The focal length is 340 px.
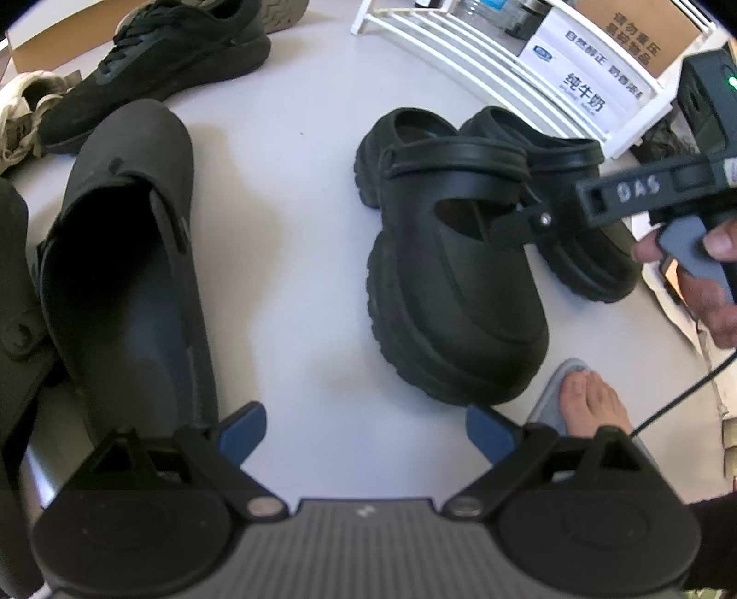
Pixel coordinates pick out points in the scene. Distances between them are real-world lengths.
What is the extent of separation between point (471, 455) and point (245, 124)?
36.0 cm

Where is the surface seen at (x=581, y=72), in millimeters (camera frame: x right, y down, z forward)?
(394, -466, 401)

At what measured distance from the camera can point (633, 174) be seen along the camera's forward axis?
9.5cm

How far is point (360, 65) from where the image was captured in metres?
0.356

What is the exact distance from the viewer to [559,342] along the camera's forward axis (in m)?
0.292

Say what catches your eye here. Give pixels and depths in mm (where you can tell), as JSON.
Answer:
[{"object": "white rack", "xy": [483, 51]}, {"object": "dark slippers", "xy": [125, 257], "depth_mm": 189}]

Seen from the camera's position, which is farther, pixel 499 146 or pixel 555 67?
pixel 555 67

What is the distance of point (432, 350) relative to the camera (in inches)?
7.22

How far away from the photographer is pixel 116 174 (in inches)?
5.01

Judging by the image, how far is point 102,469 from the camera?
62 millimetres

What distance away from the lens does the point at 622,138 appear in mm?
422

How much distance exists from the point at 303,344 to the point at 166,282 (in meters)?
0.104

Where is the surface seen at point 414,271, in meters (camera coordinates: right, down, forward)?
(0.026, -0.030, 0.188)

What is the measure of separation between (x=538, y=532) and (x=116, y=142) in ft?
0.945

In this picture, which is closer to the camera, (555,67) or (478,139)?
(478,139)

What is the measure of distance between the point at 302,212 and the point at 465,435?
0.216 m

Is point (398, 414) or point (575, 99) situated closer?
point (398, 414)

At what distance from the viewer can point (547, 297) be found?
30.4 cm
